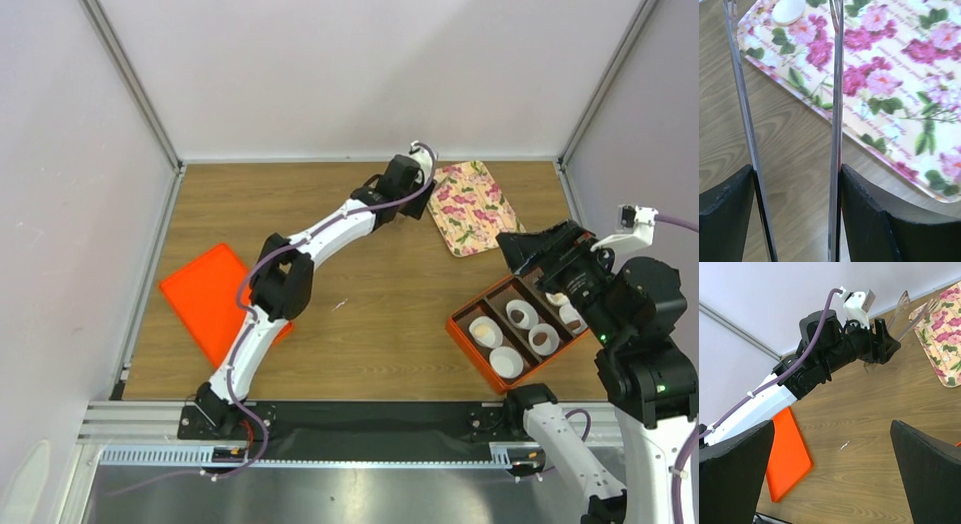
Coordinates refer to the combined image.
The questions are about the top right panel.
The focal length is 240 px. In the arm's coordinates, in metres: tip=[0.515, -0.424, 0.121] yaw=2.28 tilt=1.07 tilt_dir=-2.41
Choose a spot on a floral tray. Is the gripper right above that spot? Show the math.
Floral tray: at (917, 87)
Where the gripper would land: (800, 176)
Error right in the image: about 0.128 m
Error up in the image: about 0.093 m
Image right, in the arm's axes = (cos(yaw), sin(yaw)) = (cos(2.28), sin(2.28)) = (-0.651, 0.759)
Image up, in the arm's axes = (-sin(yaw), cos(yaw)) = (-0.759, -0.651)
Move = error right * image right + error up * image up = 0.128 * (-0.651, 0.759) + 0.093 * (-0.759, -0.651) = (-0.154, 0.037) m
Target = tip + move = (0.515, -0.424) + (-0.154, 0.037) = (0.361, -0.387) m
Distance to move = sqrt((-0.154)^2 + 0.037^2) = 0.158 m
Lined up (within 0.02 m)? 0.158 >= 0.02, so no
